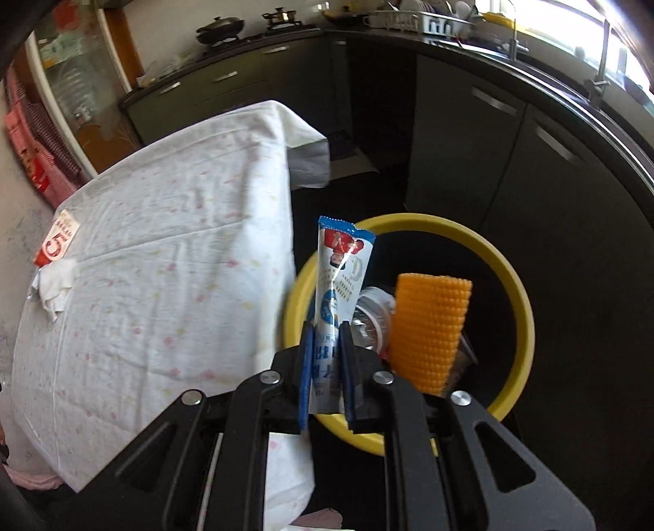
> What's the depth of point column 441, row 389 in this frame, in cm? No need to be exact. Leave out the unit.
19
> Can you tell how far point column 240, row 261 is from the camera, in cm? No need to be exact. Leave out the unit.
19
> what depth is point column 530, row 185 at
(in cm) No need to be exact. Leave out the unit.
36
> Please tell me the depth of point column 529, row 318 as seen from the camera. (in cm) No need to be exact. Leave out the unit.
17
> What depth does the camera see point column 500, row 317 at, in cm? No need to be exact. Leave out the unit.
21
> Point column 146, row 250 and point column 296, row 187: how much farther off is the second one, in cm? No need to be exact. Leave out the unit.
29
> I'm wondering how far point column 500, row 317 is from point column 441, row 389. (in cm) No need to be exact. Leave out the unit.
10
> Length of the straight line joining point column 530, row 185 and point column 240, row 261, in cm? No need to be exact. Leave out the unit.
53
